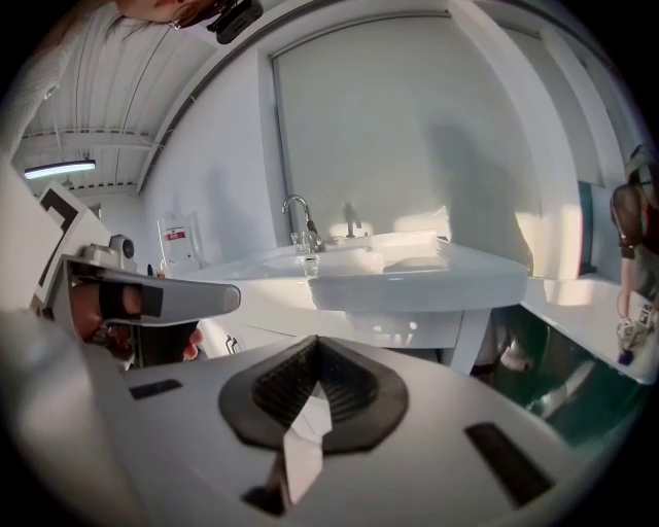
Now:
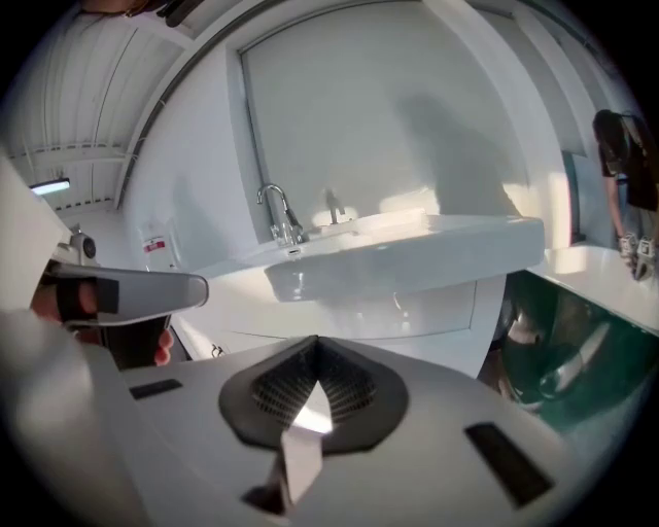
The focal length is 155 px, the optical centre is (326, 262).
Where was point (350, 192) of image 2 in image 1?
[368, 208]
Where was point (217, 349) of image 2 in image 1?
[232, 340]
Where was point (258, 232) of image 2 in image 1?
[278, 234]
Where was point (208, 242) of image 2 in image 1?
[228, 238]
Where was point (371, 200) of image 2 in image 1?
[387, 215]
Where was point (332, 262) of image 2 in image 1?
[351, 284]
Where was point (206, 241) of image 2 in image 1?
[226, 237]
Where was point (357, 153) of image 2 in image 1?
[379, 172]
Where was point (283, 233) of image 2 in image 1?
[302, 240]
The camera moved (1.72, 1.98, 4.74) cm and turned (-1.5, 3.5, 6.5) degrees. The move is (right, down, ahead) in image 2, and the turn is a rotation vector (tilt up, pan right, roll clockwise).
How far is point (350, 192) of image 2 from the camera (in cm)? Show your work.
In image 1: (368, 208)
Lens distortion: small
With the camera's turn undone = (368, 208) rotated by (1.5, -3.5, -6.5) degrees = (352, 200)
Shift in y = 200 - 192 = 8 px, too small to triangulate
Depth by eye ≈ 68.3 cm
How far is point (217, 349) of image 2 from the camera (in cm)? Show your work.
In image 1: (232, 340)
Lens distortion: too large to triangulate
Depth by eye ≈ 35.8 cm
